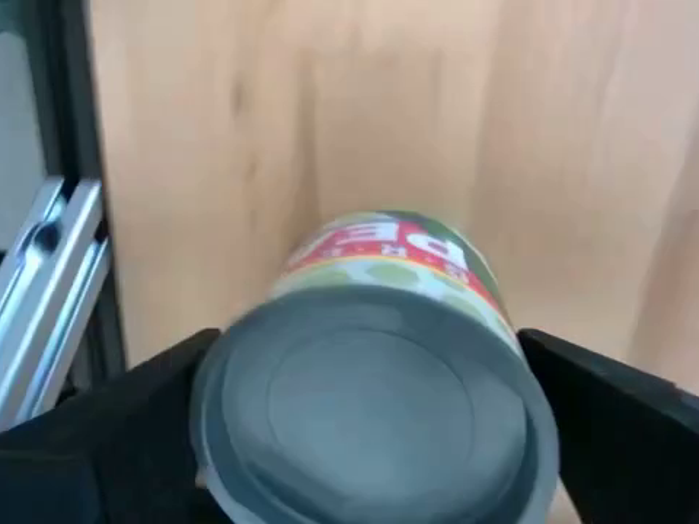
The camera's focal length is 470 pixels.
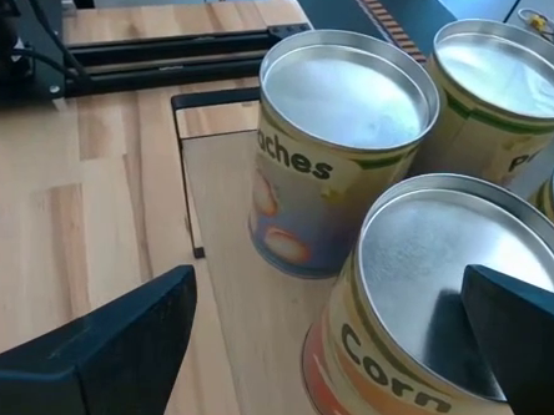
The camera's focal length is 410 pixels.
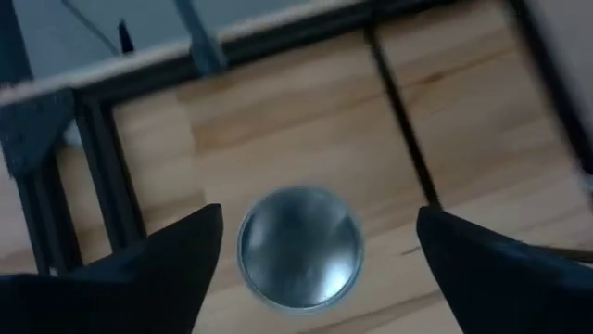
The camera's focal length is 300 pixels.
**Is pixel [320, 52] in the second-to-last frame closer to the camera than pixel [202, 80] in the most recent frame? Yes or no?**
Yes.

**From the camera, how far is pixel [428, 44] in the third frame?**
28.0 cm.

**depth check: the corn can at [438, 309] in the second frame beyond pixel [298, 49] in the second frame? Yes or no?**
No.

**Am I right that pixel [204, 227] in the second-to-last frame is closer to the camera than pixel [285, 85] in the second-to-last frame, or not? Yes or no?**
No.

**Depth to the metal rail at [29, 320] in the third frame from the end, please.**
11.9 cm.

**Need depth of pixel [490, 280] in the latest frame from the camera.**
7.3 cm.

